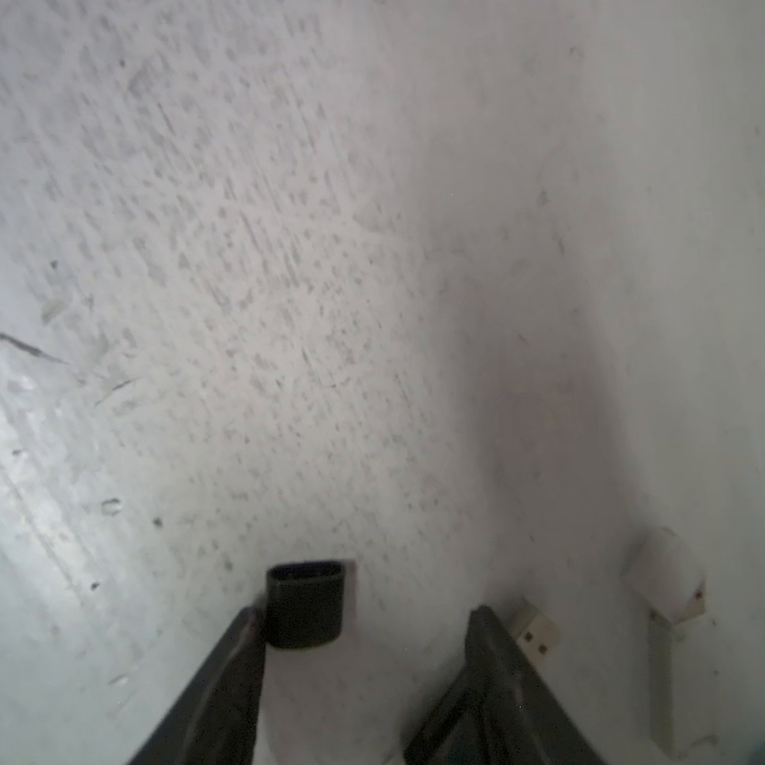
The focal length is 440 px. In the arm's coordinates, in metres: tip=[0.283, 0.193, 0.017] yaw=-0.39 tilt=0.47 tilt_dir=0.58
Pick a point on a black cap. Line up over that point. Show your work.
Black cap: at (305, 607)
Where the gripper would land: (358, 607)
Offset right in the picture ≈ -0.013 m
Offset up in the picture ≈ 0.005 m
Picture right, in the arm's axes = (cos(yaw), sin(yaw)) = (cos(-0.39), sin(-0.39)) = (0.925, -0.380)
Picture up, in the arm's axes = (-sin(yaw), cos(yaw)) = (0.380, 0.925)
Move = offset right × picture right + offset up × picture up = -0.013 × (0.925, -0.380) + 0.005 × (0.380, 0.925) = (-0.010, 0.010) m
New position = tip + move = (0.283, 0.193) + (-0.010, 0.010) = (0.273, 0.203) m
Length of the move = √((-0.010)² + 0.010²) = 0.014 m
Lined up before moving (within 0.02 m)? 0.014 < 0.02, so yes
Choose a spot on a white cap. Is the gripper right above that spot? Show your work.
White cap: at (666, 563)
Where the gripper would land: (358, 607)
Offset right in the picture ≈ 0.091 m
Offset up in the picture ≈ 0.000 m
Picture right, in the arm's axes = (cos(yaw), sin(yaw)) = (cos(-0.39), sin(-0.39)) = (0.925, -0.380)
Picture up, in the arm's axes = (-sin(yaw), cos(yaw)) = (0.380, 0.925)
Move = offset right × picture right + offset up × picture up = 0.091 × (0.925, -0.380) + 0.000 × (0.380, 0.925) = (0.084, -0.035) m
New position = tip + move = (0.283, 0.193) + (0.084, -0.035) = (0.367, 0.158) m
Length of the move = √(0.084² + (-0.035)²) = 0.091 m
Lined up (within 0.02 m)? 0.091 ≥ 0.02, so no
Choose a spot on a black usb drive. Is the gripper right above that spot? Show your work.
Black usb drive: at (536, 633)
Where the gripper would land: (358, 607)
Offset right in the picture ≈ 0.048 m
Offset up in the picture ≈ -0.012 m
Picture right, in the arm's axes = (cos(yaw), sin(yaw)) = (cos(-0.39), sin(-0.39)) = (0.925, -0.380)
Picture up, in the arm's axes = (-sin(yaw), cos(yaw)) = (0.380, 0.925)
Move = offset right × picture right + offset up × picture up = 0.048 × (0.925, -0.380) + (-0.012) × (0.380, 0.925) = (0.040, -0.029) m
New position = tip + move = (0.283, 0.193) + (0.040, -0.029) = (0.323, 0.164) m
Length of the move = √(0.040² + (-0.029)²) = 0.049 m
Lined up (within 0.02 m)? 0.049 ≥ 0.02, so no
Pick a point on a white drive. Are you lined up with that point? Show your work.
White drive: at (673, 684)
Where the gripper would land: (358, 607)
Offset right in the picture ≈ 0.094 m
Offset up in the picture ≈ -0.034 m
Picture right, in the arm's axes = (cos(yaw), sin(yaw)) = (cos(-0.39), sin(-0.39)) = (0.925, -0.380)
Picture up, in the arm's axes = (-sin(yaw), cos(yaw)) = (0.380, 0.925)
Move = offset right × picture right + offset up × picture up = 0.094 × (0.925, -0.380) + (-0.034) × (0.380, 0.925) = (0.074, -0.067) m
New position = tip + move = (0.283, 0.193) + (0.074, -0.067) = (0.357, 0.126) m
Length of the move = √(0.074² + (-0.067)²) = 0.100 m
Lined up (within 0.02 m)? 0.100 ≥ 0.02, so no
